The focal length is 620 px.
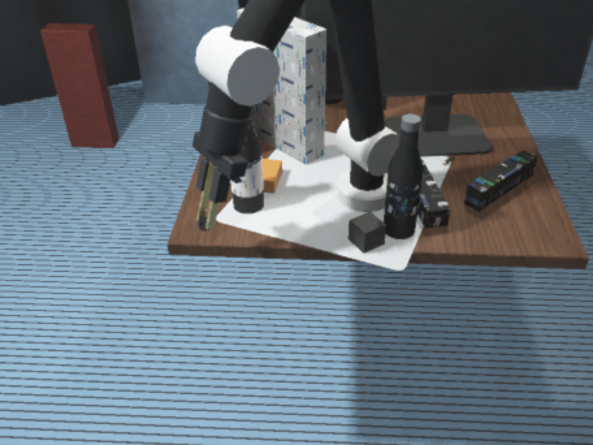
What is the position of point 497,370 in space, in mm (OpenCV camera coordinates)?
(617, 451, 1881)

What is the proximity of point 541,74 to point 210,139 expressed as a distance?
2.615 ft

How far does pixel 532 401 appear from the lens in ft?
5.877

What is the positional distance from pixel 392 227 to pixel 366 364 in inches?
36.06

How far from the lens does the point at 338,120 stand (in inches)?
57.48

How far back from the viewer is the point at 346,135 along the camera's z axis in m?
1.127

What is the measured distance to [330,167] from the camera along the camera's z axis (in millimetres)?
1300

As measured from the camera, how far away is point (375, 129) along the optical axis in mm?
1082

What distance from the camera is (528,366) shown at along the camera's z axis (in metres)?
1.890

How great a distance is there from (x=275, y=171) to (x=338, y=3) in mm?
403

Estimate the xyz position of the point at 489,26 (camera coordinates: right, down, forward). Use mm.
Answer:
(396, -401, 1235)

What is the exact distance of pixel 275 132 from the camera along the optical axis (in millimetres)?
1335

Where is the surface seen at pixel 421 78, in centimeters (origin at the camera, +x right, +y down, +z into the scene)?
(26.9, -30.8, 129.8)

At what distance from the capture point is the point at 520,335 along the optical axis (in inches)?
78.28

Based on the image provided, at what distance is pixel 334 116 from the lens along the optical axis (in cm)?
147.5
